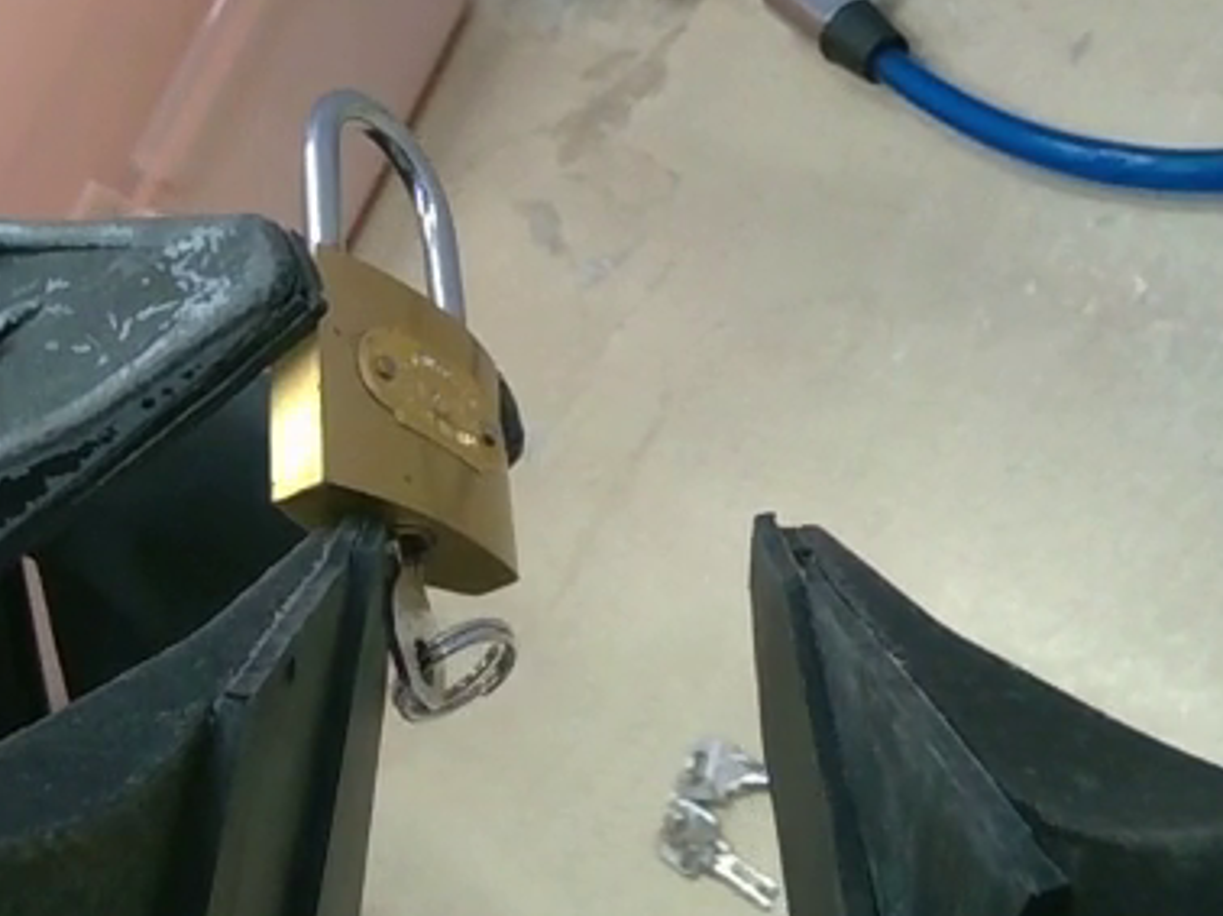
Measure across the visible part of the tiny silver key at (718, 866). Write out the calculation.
True span ≈ 3.7 cm
Edges: (667, 814), (760, 908)
Apparent span = √((760 − 667)² + (908 − 814)²) = 132 px
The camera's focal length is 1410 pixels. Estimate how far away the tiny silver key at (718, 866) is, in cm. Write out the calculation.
Depth = focal length × true span / apparent span = 1410 × 3.7 / 132 = 39.5 cm
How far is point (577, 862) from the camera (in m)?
0.425
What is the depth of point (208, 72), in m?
0.551
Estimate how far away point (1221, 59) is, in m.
0.408
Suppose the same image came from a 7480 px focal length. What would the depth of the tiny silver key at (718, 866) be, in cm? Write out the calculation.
Depth = focal length × true span / apparent span = 7480 × 3.7 / 132 = 209.7 cm
